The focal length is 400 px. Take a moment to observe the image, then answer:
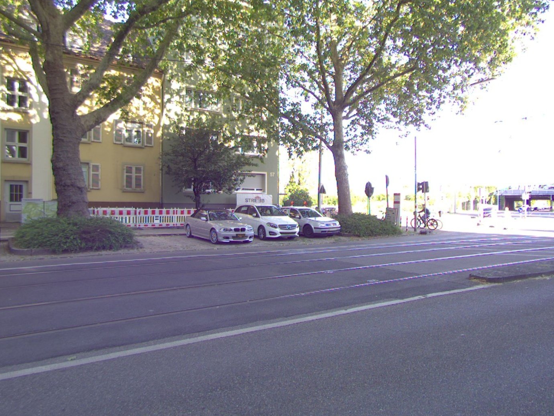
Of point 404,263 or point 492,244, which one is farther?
point 492,244

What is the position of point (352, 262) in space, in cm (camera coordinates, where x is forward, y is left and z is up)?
(967, -181, -126)

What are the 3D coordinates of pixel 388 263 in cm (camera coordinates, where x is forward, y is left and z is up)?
(948, -262, -125)

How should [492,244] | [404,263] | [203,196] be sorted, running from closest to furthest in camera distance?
[404,263] → [492,244] → [203,196]

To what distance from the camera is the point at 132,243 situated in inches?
537

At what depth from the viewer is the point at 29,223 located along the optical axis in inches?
521

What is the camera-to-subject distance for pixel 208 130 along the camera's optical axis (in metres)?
27.0

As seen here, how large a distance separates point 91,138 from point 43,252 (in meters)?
15.0

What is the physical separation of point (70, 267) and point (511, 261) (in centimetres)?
993

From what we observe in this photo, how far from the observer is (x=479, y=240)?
630 inches

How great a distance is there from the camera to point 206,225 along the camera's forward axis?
16340mm

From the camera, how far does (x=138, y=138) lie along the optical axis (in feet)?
88.2

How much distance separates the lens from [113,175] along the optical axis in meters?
25.8

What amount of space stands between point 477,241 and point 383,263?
306 inches

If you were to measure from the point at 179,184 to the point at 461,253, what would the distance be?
1790 cm

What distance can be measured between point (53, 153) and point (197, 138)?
1059 cm

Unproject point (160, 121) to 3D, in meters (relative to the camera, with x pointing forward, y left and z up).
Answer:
(27.59, 8.23, 5.89)

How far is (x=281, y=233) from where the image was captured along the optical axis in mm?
17657

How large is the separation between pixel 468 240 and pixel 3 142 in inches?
971

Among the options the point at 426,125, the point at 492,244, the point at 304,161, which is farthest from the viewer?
the point at 304,161

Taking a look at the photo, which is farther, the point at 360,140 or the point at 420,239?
the point at 360,140

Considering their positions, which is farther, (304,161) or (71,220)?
(304,161)

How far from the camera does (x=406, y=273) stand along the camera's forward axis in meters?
8.27
